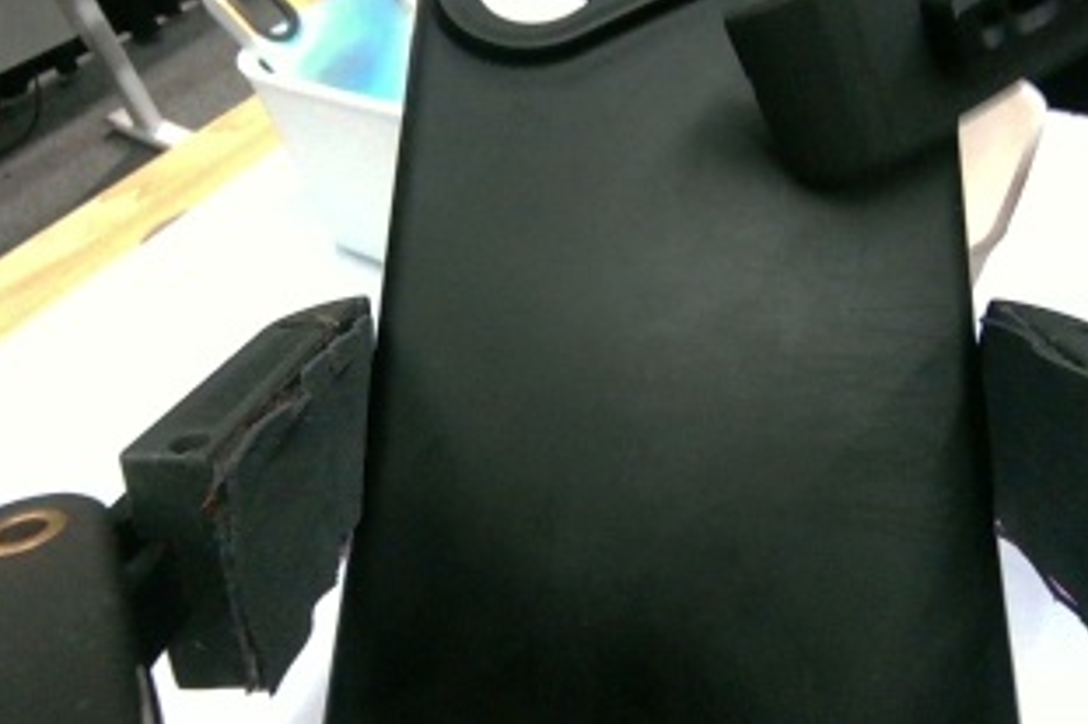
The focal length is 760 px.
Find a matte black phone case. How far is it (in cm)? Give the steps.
Location: (676, 536)
Opposite edges: (382, 315), (969, 318)
Apparent size = √((969 − 382)² + (318 − 315)²) = 587 px
Actual size ≈ 6.8 cm
Depth = focal length × actual size ÷ apparent size = 760 × 6.8 ÷ 587 = 8.8 cm
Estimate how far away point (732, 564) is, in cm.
8.0
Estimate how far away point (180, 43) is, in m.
1.988
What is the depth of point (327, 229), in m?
0.367
